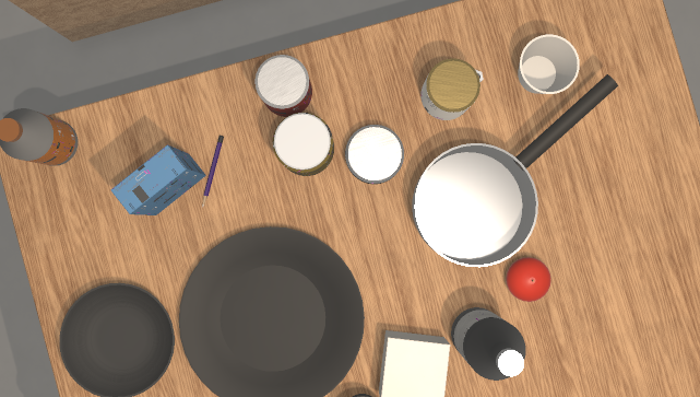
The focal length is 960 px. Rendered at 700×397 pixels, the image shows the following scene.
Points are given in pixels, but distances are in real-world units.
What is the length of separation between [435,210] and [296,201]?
0.20 meters

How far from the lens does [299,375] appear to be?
4.571 feet

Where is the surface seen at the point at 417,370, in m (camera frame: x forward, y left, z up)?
(1.312, -0.093, -0.234)

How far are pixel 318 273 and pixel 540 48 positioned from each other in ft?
1.50

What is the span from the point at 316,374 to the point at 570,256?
0.41 meters

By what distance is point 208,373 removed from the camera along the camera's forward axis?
1.38 metres

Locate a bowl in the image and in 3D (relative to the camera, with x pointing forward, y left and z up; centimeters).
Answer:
[117,340], at (139.9, 33.8, -20.6)

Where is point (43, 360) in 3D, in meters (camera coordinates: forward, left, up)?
(2.107, 0.671, -0.353)

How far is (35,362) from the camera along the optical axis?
210.7cm

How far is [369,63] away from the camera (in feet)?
4.64

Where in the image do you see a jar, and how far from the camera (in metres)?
(304, 143), 1.286 metres

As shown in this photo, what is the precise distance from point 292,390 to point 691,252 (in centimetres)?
61.9

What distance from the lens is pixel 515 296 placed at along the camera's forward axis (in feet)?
4.49

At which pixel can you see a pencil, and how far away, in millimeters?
[212, 168], 1403 millimeters

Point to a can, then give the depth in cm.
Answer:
(375, 154), 137.5 cm

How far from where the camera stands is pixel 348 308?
1387mm

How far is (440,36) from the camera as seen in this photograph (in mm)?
1414

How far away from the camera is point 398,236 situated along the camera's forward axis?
4.615 feet
